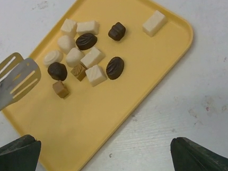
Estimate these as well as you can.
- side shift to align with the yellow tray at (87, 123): 3.0 cm left
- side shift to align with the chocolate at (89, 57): 2.7 cm left
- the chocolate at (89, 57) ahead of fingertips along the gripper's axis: 22.4 cm
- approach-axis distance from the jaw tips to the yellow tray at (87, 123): 13.7 cm
